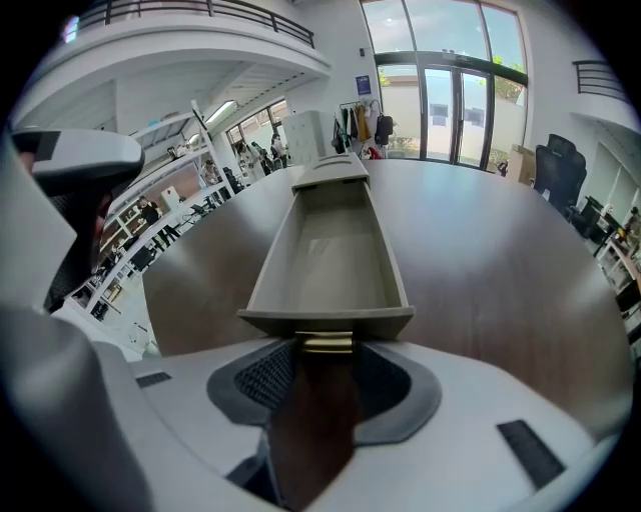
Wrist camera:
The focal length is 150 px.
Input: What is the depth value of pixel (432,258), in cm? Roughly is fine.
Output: It's about 15 centimeters away.
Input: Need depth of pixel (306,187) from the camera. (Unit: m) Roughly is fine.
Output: That's 0.21 meters.
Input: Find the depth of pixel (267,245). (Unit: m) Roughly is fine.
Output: Close to 0.24 meters.
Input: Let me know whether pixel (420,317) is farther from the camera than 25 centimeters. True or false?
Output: false
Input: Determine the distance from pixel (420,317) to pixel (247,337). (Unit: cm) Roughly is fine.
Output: Best guess: 17 centimeters.
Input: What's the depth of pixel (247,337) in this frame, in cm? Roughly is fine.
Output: Depth: 14 centimeters.
